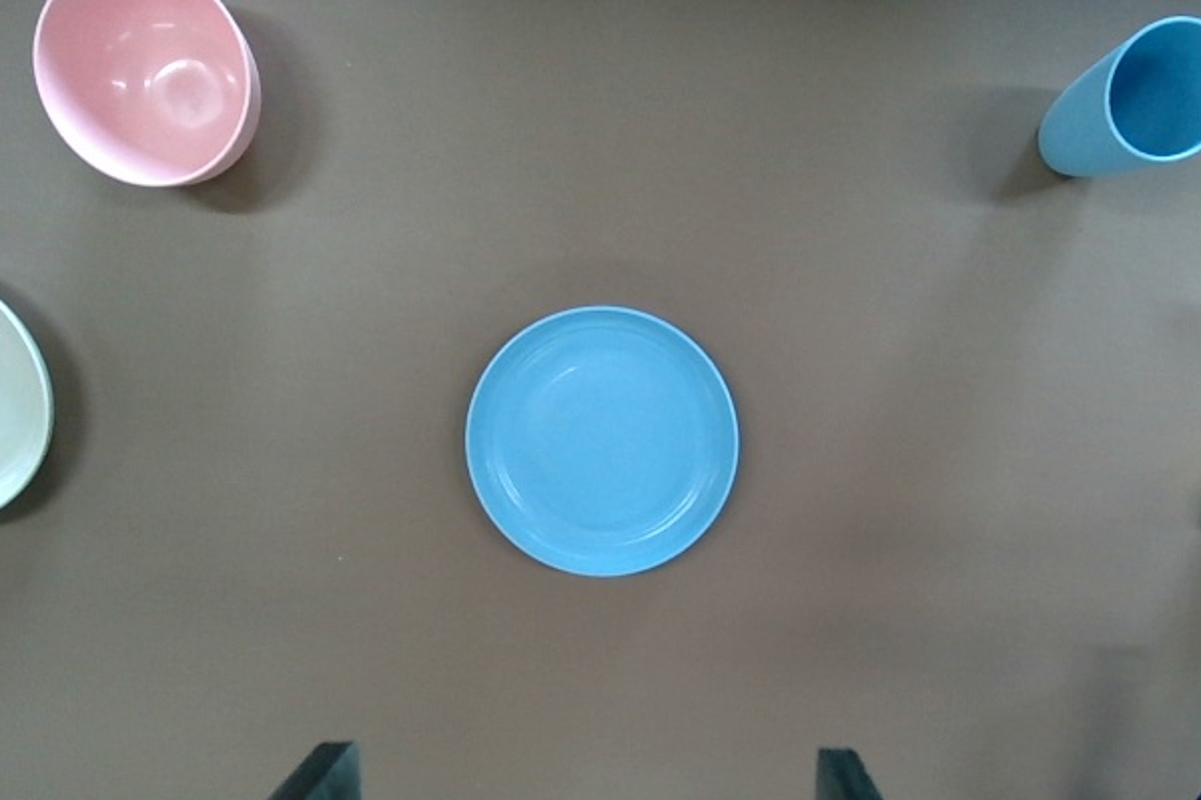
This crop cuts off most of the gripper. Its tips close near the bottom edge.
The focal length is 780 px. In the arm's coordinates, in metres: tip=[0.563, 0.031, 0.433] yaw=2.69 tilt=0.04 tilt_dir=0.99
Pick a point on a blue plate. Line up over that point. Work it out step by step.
Blue plate: at (604, 432)
Where the gripper would land: (630, 473)
Error right in the picture ≈ -0.019 m
Error up in the picture ≈ 0.032 m
Picture right, in the arm's axes = (cos(yaw), sin(yaw)) = (cos(2.69), sin(2.69)) = (-0.900, 0.436)
Picture up, in the arm's axes = (-sin(yaw), cos(yaw)) = (-0.436, -0.900)
Move = error right × picture right + error up × picture up = -0.019 × (-0.900, 0.436) + 0.032 × (-0.436, -0.900) = (0.003, -0.037) m
Goal = tip + move = (0.563, 0.031) + (0.003, -0.037) = (0.566, -0.006) m
Distance to move = √(0.003² + (-0.037)²) = 0.037 m
Lined up before the move (within 0.02 m)? 0.037 ≥ 0.02, so no
